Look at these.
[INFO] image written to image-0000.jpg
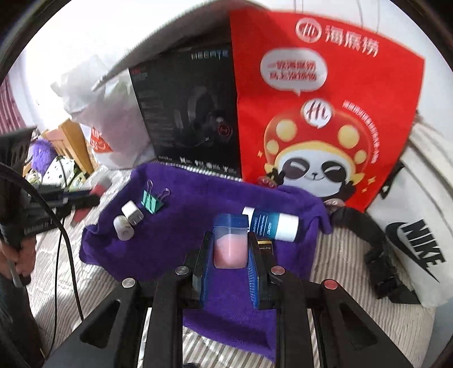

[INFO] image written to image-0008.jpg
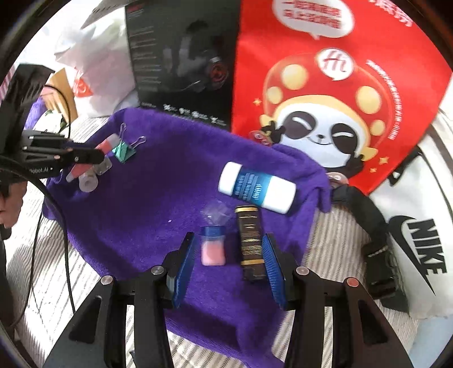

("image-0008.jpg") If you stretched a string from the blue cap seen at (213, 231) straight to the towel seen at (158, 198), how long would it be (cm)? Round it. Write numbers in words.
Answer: nine centimetres
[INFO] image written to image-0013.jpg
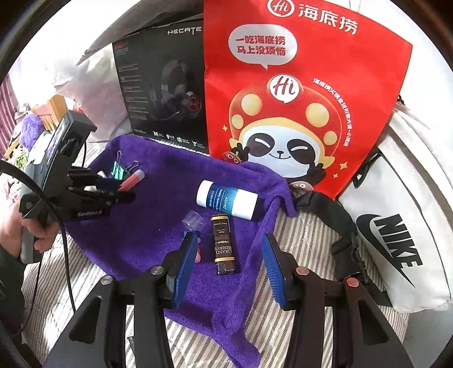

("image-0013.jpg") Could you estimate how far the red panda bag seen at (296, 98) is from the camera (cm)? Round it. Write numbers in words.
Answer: seventeen centimetres
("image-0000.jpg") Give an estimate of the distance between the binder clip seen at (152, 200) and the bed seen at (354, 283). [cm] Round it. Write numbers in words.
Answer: thirty-four centimetres
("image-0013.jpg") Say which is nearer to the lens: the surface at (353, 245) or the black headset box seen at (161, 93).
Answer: the surface at (353, 245)
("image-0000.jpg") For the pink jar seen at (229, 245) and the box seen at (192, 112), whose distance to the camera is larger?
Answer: the box
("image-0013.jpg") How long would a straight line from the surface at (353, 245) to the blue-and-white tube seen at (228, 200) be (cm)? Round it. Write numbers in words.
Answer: seventeen centimetres
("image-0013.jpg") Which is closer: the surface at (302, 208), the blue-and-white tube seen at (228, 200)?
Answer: the blue-and-white tube seen at (228, 200)
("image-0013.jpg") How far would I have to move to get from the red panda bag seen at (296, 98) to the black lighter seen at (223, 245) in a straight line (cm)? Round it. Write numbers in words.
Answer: nineteen centimetres
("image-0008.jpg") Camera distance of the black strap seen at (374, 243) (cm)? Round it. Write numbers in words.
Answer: fifteen centimetres
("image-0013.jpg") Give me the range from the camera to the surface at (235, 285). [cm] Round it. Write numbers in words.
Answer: seventeen centimetres
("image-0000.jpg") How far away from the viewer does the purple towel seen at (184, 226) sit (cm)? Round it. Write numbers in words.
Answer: twenty-six centimetres
